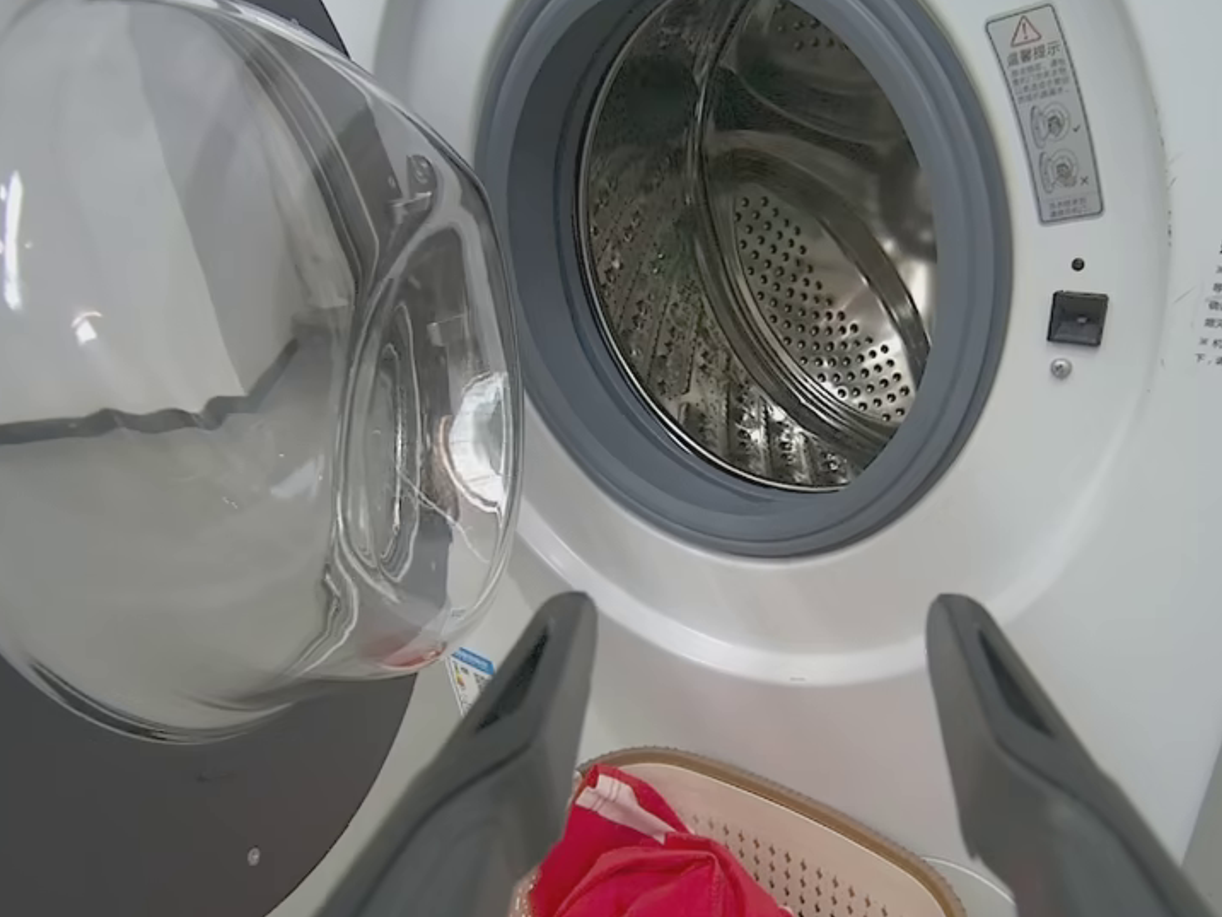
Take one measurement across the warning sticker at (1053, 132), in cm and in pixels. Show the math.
True span: about 8.2 cm
Endpoints: (1020, 11), (1077, 217)
Apparent span = sqrt((1077 - 1020)^2 + (217 - 11)^2) = 214 px
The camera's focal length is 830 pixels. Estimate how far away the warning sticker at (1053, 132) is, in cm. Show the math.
Depth = focal length * true span / apparent span = 830 * 8.2 / 214 = 31.8 cm
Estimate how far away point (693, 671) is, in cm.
55.1
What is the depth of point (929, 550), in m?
0.44
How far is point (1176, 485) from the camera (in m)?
0.34
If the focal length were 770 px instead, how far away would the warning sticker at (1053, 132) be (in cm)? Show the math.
Depth = focal length * true span / apparent span = 770 * 8.2 / 214 = 29.5 cm
